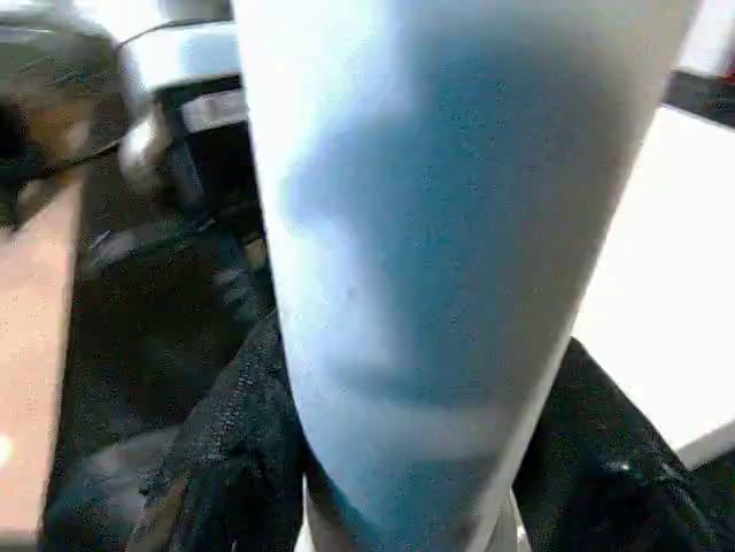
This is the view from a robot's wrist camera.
Is pixel (581,382) in excess of 0.15 m from the lens?
No.
camera to pixel (256,362) distance pls
Report lengths in m.
0.077 m.
How far does pixel (268,521) lie from the point of view of this shot, in m?
0.067 m.
So how far away from us is pixel (279,512) in this picture, in m?
0.070 m.
